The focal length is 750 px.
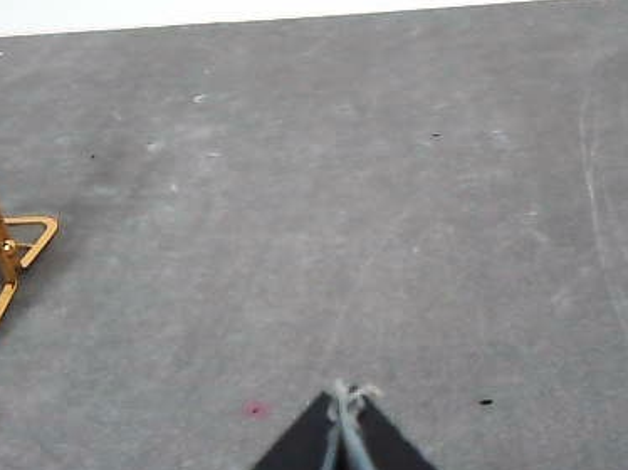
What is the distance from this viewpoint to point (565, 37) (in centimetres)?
61.6

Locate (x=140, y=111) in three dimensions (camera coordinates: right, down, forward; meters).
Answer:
(-0.125, -0.089, 0.558)

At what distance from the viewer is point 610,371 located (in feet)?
0.951

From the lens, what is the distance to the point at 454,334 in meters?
0.318

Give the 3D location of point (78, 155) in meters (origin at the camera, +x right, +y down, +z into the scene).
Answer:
(-0.153, -0.051, 0.502)

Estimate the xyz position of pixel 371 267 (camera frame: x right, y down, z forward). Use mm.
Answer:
(28, 16, 365)

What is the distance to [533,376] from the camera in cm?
29.1

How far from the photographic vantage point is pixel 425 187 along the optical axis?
0.427 meters

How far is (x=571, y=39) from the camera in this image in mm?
610

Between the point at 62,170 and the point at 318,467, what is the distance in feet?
1.396

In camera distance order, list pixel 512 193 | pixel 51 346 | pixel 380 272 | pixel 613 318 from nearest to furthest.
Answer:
pixel 613 318 < pixel 51 346 < pixel 380 272 < pixel 512 193

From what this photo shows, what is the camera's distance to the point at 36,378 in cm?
32.0

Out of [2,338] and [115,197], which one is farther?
[115,197]

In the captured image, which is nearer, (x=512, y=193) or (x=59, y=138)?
(x=512, y=193)

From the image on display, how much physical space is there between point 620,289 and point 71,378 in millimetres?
240

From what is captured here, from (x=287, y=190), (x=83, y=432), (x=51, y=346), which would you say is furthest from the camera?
(x=287, y=190)

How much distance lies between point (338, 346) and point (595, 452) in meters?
0.110

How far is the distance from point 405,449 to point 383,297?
24.0 centimetres

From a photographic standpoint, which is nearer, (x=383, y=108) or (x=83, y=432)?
(x=83, y=432)

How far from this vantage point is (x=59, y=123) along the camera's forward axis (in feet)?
1.810

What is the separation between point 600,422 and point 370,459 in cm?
19.8

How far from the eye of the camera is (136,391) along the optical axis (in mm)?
307

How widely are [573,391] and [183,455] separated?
0.485 ft
